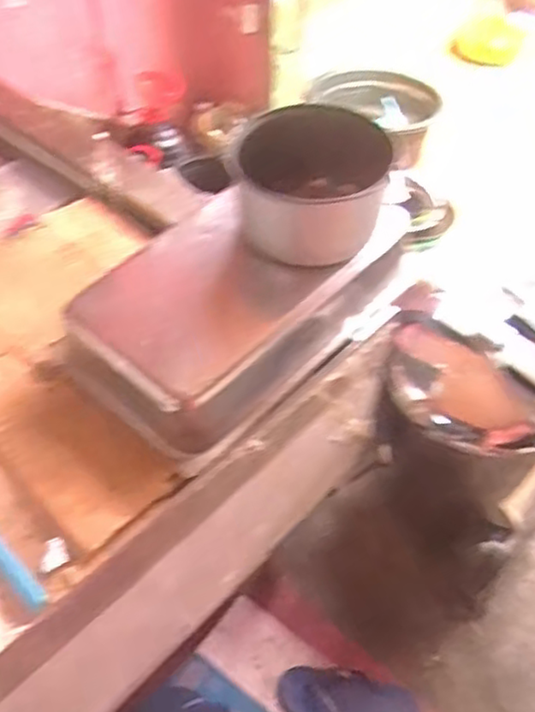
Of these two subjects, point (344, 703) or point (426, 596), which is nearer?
point (344, 703)

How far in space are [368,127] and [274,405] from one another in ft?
1.33

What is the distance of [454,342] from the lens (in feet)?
4.03

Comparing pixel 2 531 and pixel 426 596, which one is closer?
pixel 2 531

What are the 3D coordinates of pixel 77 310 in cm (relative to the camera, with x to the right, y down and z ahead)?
(-25.2, -6.1, 90.5)

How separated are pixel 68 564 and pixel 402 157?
1.98 meters

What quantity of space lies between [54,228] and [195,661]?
32.71 inches

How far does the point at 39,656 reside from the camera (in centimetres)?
76.6

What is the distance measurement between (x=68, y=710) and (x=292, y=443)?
0.45 m

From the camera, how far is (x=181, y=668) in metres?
1.29

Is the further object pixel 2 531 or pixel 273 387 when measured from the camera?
pixel 273 387

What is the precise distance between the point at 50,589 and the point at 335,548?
0.89 meters

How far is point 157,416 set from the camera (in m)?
0.89

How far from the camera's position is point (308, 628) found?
1.35 m

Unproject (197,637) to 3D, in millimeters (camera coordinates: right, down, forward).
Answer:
(-132, 529, 1299)

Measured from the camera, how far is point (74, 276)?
1.08m

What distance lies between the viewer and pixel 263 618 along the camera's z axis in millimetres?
1353

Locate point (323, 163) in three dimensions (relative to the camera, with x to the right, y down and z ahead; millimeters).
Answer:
(81, -276, 980)

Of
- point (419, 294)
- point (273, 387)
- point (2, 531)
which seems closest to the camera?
point (2, 531)

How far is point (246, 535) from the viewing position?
998mm

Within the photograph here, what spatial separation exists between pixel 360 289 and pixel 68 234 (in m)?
0.51

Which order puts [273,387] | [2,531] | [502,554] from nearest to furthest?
[2,531]
[273,387]
[502,554]

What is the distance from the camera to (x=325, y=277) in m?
0.92
